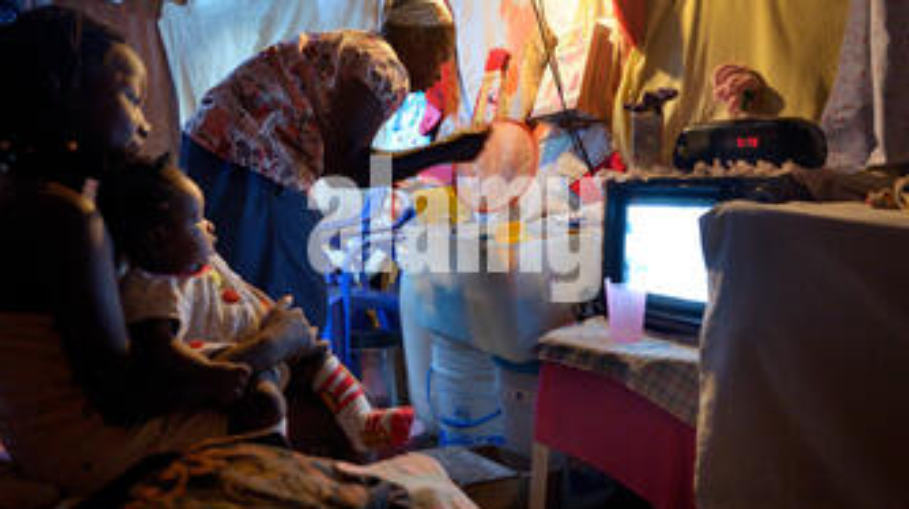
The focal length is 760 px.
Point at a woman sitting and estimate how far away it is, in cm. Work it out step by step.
Location: (61, 259)
Endpoints: (34, 14), (93, 488)
Size in pixels = sqrt((93 - 34)**2 + (488 - 14)**2) = 478 px
Physical size ~ 70.1 cm
Distance = focal length * physical size / size in pixels = 760 * 70.1 / 478 = 111.5 cm
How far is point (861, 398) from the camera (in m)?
1.143
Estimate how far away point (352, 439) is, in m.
1.548
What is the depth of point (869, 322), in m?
1.135
